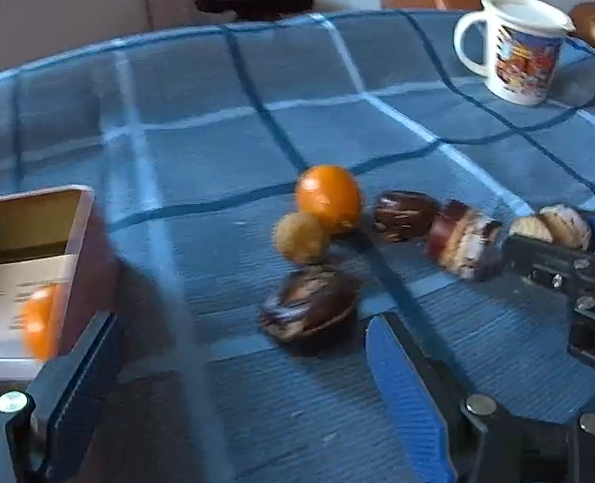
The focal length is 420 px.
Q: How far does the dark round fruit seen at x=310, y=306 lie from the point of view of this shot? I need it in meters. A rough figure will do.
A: 0.17 metres.
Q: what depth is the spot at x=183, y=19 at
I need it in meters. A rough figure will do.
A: 2.12 metres.
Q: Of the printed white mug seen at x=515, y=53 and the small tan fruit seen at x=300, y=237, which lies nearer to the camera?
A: The small tan fruit.
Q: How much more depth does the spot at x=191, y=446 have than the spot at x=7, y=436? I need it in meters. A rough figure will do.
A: 0.09 metres.
